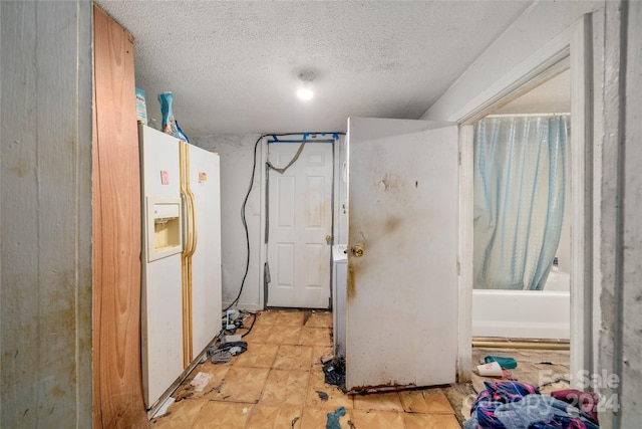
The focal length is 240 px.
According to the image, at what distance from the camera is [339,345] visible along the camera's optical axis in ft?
6.86

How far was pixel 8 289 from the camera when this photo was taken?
340mm

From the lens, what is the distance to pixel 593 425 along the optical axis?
2.42 ft

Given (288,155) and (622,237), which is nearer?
(622,237)

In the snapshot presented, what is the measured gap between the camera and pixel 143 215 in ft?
4.80

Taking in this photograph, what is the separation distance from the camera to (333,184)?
3.14 meters

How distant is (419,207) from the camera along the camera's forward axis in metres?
1.79

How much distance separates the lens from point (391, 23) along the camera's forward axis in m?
1.23

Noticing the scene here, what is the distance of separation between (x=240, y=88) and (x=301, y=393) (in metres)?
2.33

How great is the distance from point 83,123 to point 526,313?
11.0ft

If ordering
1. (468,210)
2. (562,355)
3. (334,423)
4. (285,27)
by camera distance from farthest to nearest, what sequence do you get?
(562,355)
(468,210)
(334,423)
(285,27)

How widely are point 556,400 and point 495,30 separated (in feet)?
5.43

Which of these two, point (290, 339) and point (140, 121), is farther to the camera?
point (290, 339)

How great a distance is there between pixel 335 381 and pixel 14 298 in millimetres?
1998

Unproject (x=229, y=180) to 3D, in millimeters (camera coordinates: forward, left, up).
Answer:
(3229, 1220, 453)

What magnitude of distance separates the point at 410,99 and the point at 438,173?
811 millimetres

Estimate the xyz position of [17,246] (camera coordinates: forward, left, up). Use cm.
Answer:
(35, 43, -5)

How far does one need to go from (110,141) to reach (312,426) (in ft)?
6.45

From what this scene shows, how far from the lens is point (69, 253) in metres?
0.42

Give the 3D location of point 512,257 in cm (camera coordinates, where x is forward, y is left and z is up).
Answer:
(246, -193, -44)

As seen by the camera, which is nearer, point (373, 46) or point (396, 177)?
point (373, 46)

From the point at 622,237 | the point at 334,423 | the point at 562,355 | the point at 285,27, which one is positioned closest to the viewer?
the point at 622,237

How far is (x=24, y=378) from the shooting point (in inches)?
14.1
